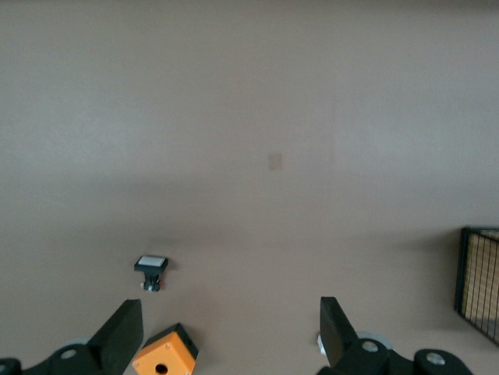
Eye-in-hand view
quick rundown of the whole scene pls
Mostly bare grey-beige surface, with two black gripper fingers coming in from the bottom edge. An orange and black block sits by the left finger, with a small black item with a pale top just above it. At the right edge there's a partly cut off black-framed object with beige sides and thin dark bars.
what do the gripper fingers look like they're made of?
They look like black plastic, with metal screws or bolts in them.
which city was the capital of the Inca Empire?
Cusco, in what is now Peru, was the Inca capital.
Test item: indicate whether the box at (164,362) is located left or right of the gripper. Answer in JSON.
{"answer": "left"}
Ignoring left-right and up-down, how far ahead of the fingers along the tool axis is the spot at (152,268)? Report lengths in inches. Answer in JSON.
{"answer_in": 14}
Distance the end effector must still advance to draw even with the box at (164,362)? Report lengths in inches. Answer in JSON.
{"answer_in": 12}
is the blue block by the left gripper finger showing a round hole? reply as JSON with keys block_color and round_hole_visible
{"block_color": "orange and black, not blue", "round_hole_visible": true}
